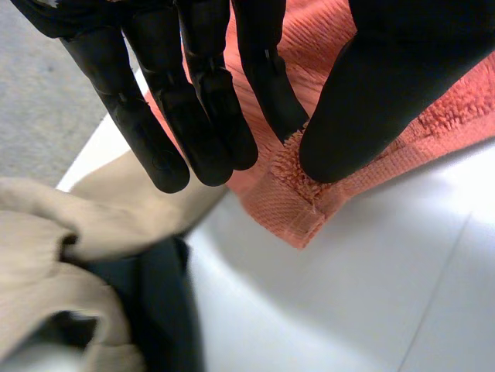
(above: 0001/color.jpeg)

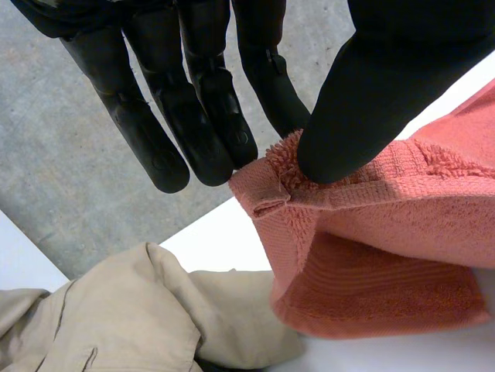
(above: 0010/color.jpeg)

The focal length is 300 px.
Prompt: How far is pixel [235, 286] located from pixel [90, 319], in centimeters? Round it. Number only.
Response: 15

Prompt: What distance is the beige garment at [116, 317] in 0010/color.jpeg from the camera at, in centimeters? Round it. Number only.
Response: 28

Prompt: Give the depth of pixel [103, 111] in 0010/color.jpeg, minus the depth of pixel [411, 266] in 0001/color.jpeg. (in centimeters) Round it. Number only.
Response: 42

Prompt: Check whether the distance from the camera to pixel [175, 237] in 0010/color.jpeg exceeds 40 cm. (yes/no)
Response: yes

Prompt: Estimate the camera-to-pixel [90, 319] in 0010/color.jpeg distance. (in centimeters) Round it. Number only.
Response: 28

